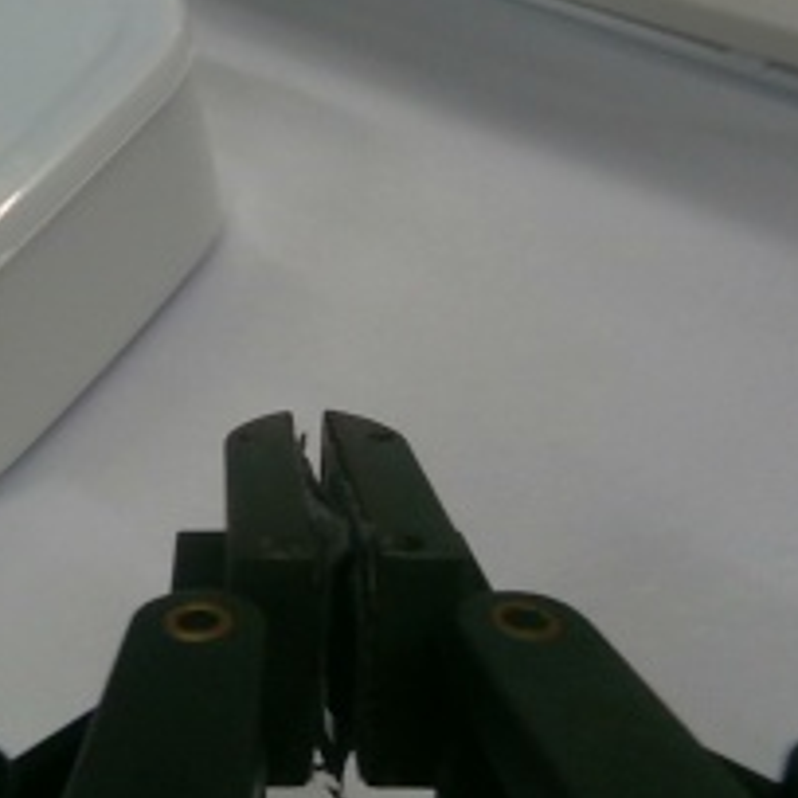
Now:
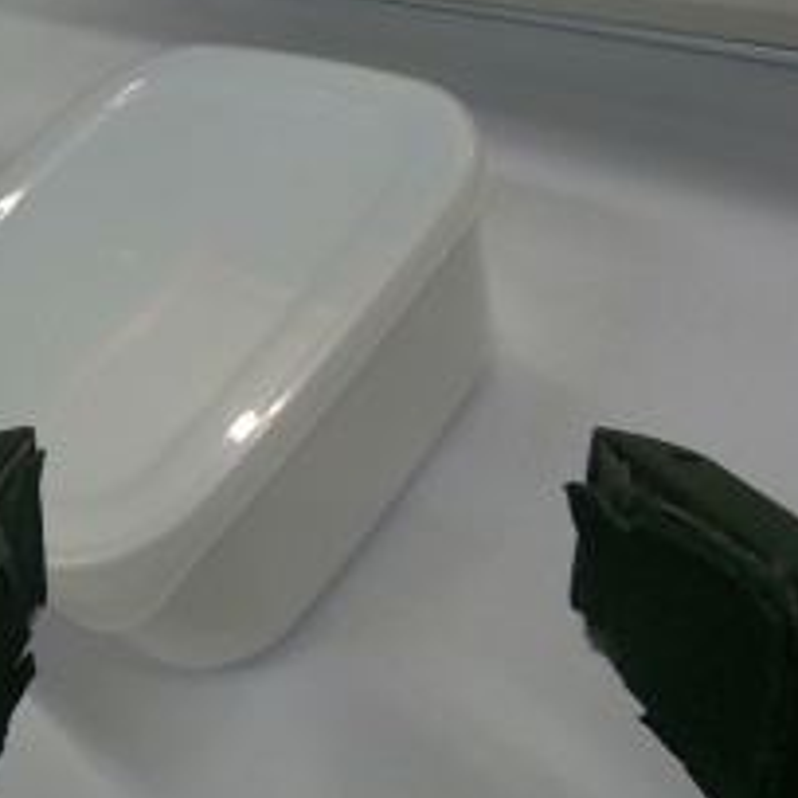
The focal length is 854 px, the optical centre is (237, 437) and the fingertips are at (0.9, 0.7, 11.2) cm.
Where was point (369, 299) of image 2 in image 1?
[64, 152]
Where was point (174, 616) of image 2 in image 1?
out of view
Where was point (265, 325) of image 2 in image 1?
out of view
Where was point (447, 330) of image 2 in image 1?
[169, 201]
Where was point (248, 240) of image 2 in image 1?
out of view
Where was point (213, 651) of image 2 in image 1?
out of view
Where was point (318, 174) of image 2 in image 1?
[42, 37]
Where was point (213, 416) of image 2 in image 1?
out of view
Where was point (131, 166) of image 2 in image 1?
out of view
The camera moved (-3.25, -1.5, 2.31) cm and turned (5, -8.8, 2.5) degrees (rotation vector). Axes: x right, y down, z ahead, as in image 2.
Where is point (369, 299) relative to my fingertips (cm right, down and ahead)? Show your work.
Match in image 1: (64, 152)
Lens distortion: small
Corrected for the turn = (64, 152) rotated by (-5, 8.8, -2.5) degrees = (190, 242)
Disparity in x = 190 - 369 = -179 px
Pixels from centre = 190 - 237 = -47 px
Depth = (focal length · move right - pixels from centre · move ahead) / disparity = (854 · (-3.25) - (-47) · 2.31) / (-179) = (-2775.5 - (-108.57)) / (-179) = -2666.93 / (-179) = 14.9 cm
Right of the camera = (x - centre x) · depth / focal length = (369 - 237) · 14.9 / 854 = 2.3 cm
Down from the camera = (y - centre y) · depth / focal length = (299 - 437) · 14.9 / 854 = -2.4 cm
From the fingertips = (right, down, depth) - fingertips = (2.3, -2.4, 14.9) - (0.9, 0.7, 11.2) = (1.4, -3.1, 3.7) cm
Between the fingers? no
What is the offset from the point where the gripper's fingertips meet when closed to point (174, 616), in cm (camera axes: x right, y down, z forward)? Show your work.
Match in image 1: out of view, so can't triangulate
Estimated depth ≈ 16.5 cm
Right of the camera = (x - centre x) · depth / focal length = (174 - 237) · 16.5 / 854 = -1.2 cm
Down from the camera = (y - centre y) · depth / focal length = (616 - 437) · 16.5 / 854 = 3.5 cm
From the fingertips = (right, down, depth) - fingertips = (-1.2, 3.5, 16.5) - (0.9, 0.7, 11.2) = (-2.1, 2.8, 5.3) cm
Between the fingers? no
